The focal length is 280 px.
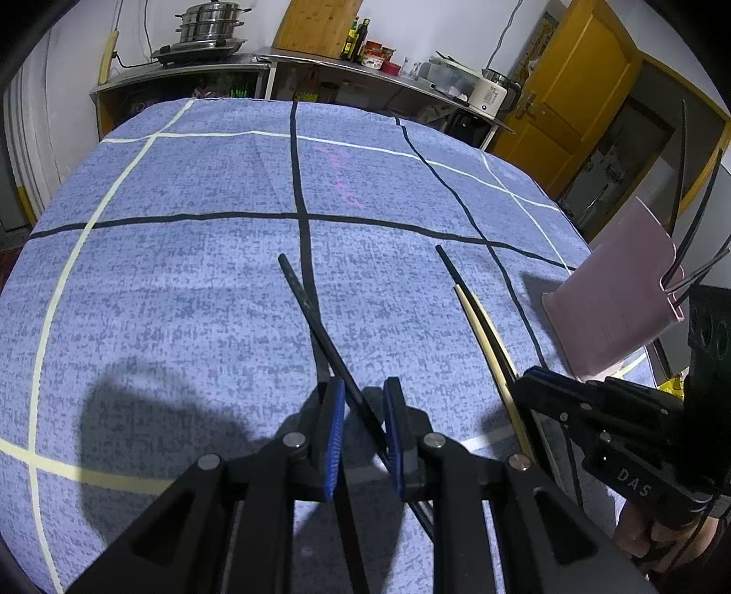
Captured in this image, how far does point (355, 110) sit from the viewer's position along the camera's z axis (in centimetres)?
34.6

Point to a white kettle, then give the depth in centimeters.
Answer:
(491, 92), 83.0 centimeters

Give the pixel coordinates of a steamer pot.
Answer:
[210, 23]

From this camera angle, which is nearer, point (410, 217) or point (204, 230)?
point (204, 230)

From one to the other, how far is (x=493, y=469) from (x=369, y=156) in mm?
297

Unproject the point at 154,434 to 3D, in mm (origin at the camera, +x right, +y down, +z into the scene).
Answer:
(-86, 50, 85)

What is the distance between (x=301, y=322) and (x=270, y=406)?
0.148 feet

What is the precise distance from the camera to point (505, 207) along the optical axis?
0.319 m

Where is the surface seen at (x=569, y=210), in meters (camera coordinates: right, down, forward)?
(2.636, -1.311, 2.682)

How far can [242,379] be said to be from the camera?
11.3 cm

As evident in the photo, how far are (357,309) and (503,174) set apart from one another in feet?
1.458

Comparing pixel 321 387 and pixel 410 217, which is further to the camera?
pixel 410 217

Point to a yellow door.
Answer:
[570, 82]

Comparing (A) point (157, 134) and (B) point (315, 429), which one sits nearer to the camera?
(B) point (315, 429)

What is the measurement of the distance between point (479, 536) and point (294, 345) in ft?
0.361

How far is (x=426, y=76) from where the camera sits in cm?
104.1

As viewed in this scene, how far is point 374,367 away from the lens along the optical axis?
5.42 inches

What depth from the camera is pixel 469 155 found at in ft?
1.300

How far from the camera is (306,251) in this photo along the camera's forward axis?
0.539ft

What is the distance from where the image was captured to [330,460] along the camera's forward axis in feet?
0.242

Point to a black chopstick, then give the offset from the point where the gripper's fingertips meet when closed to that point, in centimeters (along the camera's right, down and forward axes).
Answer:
(311, 316), offset (-2.5, -3.3, 1.1)
